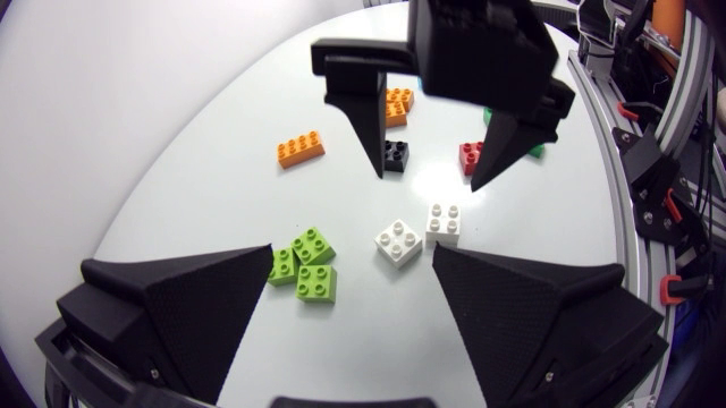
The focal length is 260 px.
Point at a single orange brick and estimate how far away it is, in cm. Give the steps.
Pixel: (302, 147)
Endpoints: (277, 158), (321, 140)
Apparent span = sqrt((321 - 277)**2 + (158 - 140)**2) = 48 px
Real span ~ 6.5 cm
Depth = focal length * real span / apparent span = 260 * 6.5 / 48 = 35.2 cm
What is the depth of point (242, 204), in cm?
32.8
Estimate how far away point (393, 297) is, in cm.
20.7
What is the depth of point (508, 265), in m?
0.06
